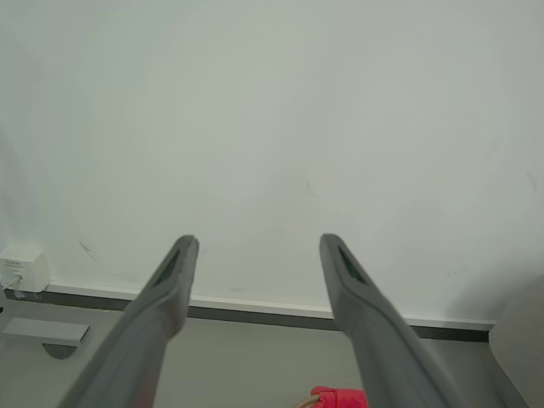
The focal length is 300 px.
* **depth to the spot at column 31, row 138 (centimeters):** 54.9
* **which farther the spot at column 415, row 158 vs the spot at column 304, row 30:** spot at column 415, row 158
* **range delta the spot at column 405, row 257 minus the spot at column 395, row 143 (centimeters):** 10.8
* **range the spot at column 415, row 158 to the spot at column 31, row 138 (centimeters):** 73.5
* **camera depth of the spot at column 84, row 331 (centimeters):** 57.0
